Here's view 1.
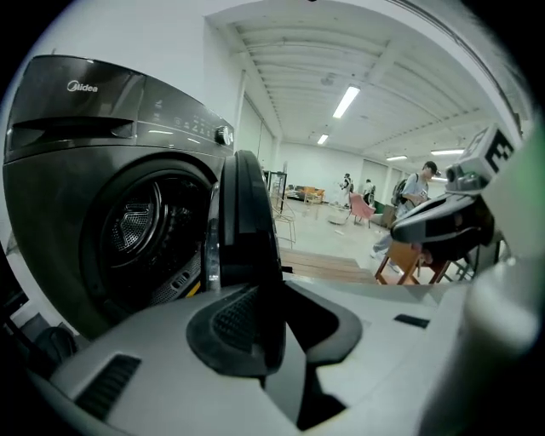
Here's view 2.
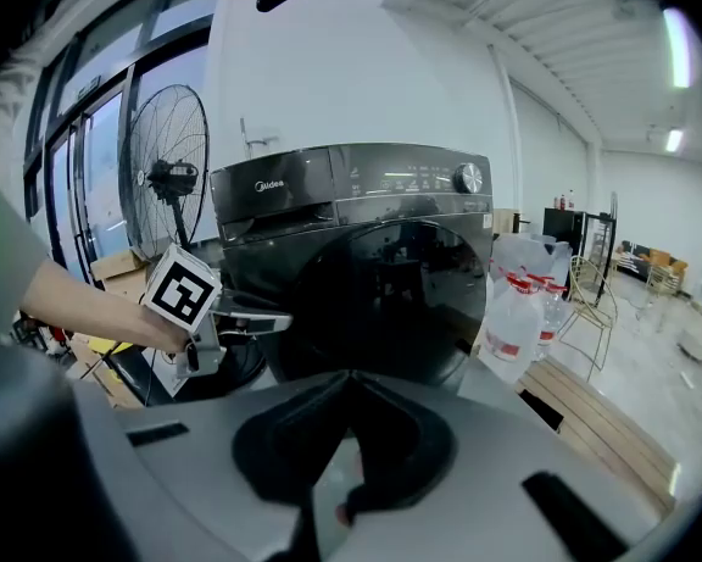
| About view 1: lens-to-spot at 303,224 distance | 296 cm |
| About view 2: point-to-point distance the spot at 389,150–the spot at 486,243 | 33 cm |
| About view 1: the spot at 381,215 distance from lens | 364 cm |
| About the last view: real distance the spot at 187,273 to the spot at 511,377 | 122 cm |
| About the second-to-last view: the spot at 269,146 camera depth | 462 cm |
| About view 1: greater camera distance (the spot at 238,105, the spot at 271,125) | the spot at 271,125 |
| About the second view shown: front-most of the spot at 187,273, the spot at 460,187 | the spot at 187,273 |
